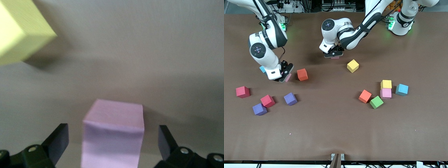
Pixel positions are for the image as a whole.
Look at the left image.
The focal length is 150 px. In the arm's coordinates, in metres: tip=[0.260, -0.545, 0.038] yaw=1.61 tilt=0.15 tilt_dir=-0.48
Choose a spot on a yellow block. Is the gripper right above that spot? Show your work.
Yellow block: pixel (15, 30)
Going straight down, the gripper lands at: (113, 132)
Gap right in the image ≈ -0.083 m
Gap up in the image ≈ 0.107 m
Image right, in the arm's axes = (cos(yaw), sin(yaw)) = (cos(1.61), sin(1.61)) = (-0.039, 0.999)
Image up, in the arm's axes = (-sin(yaw), cos(yaw)) = (-0.999, -0.039)
Move = gap right · image right + gap up · image up = -0.083 · (-0.039, 0.999) + 0.107 · (-0.999, -0.039) = (-0.104, -0.087) m
Target = tip + move = (0.260, -0.545) + (-0.104, -0.087) = (0.156, -0.632) m
Distance to move = √((-0.104)² + (-0.087)²) = 0.136 m
Lined up (within 0.02 m)? 0.136 ≥ 0.02, so no
